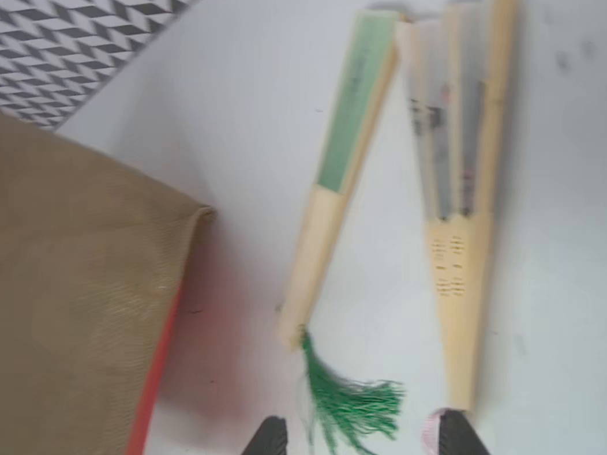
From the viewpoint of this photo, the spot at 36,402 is 23 centimeters away.
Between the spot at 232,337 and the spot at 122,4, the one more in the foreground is the spot at 232,337.
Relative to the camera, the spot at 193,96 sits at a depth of 37 centimeters.
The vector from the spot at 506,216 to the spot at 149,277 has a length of 22 centimeters.
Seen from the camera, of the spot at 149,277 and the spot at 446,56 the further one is the spot at 149,277.
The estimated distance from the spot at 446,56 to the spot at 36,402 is 29 centimeters.
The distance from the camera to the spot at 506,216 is 18 centimeters.
